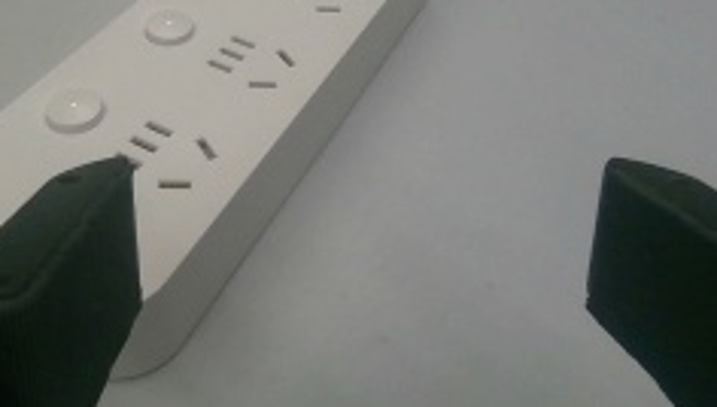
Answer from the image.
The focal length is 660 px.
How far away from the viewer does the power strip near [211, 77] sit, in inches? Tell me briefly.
Maybe 7.1 inches.
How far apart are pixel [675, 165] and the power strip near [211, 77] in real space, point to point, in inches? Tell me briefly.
Straight line: 6.2 inches.
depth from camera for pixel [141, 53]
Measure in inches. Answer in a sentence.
It's 7.2 inches away.
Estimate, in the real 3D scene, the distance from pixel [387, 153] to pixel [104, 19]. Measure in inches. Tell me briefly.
Just about 4.7 inches.
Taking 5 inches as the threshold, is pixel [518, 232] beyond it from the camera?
yes
